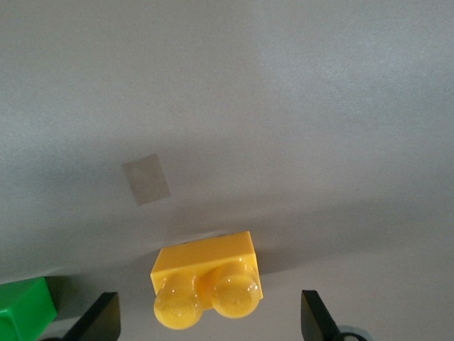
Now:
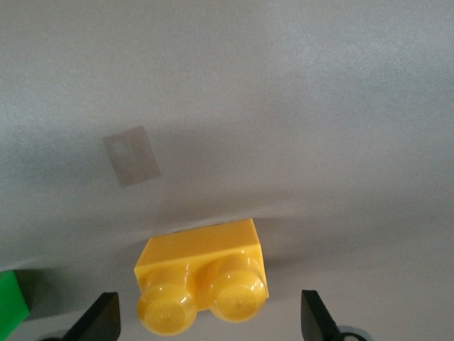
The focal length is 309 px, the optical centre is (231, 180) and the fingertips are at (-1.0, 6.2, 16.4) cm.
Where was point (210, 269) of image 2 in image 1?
[213, 274]
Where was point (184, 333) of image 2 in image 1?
[193, 326]
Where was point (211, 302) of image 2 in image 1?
[215, 301]
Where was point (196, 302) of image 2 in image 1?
[202, 302]
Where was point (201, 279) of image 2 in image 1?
[206, 282]
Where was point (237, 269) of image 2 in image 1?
[236, 273]
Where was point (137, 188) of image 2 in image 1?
[151, 206]
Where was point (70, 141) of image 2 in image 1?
[94, 167]
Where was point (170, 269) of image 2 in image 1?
[180, 275]
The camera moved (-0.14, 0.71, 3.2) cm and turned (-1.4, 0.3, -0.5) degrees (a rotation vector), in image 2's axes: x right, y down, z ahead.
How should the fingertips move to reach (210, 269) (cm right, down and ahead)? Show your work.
Match in image 1: (213, 274)
Lens distortion: small
Corrected for the turn = (213, 274) rotated by (1.4, -0.3, 0.5) degrees = (211, 266)
Disparity in y = 266 - 269 = -3 px, too small to triangulate
Estimated depth ~ 15.7 cm
Right of the camera = (x - centre x) * depth / focal length = (210 - 231) * 15.7 / 309 = -1.1 cm
Down from the camera = (y - centre y) * depth / focal length = (269 - 180) * 15.7 / 309 = 4.5 cm
From the fingertips = (right, down, depth) - fingertips = (-1.1, 4.5, 15.7) - (-1.0, 6.2, 16.4) = (-0.1, -1.7, -0.7) cm
Between the fingers? maybe
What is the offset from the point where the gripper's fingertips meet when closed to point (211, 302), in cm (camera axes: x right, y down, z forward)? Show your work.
Match in image 1: (215, 301)
Lens distortion: small
Corrected for the turn = (215, 301) rotated by (1.4, -0.3, 0.5) degrees = (213, 292)
Disparity in y = 292 - 302 = -10 px
Pixels from centre = 292 - 180 = 112 px
Depth = (focal length * move down - pixels from centre * move ahead) / disparity = (309 * 0.71 - 112 * 3.2) / (-10) = (219.39 - 358.4) / (-10) = -139.01 / (-10) = 13.9 cm
Right of the camera = (x - centre x) * depth / focal length = (211 - 231) * 13.9 / 309 = -0.9 cm
Down from the camera = (y - centre y) * depth / focal length = (302 - 180) * 13.9 / 309 = 5.5 cm
From the fingertips = (right, down, depth) - fingertips = (-0.9, 5.5, 13.9) - (-1.0, 6.2, 16.4) = (0.1, -0.7, -2.5) cm
Between the fingers? yes
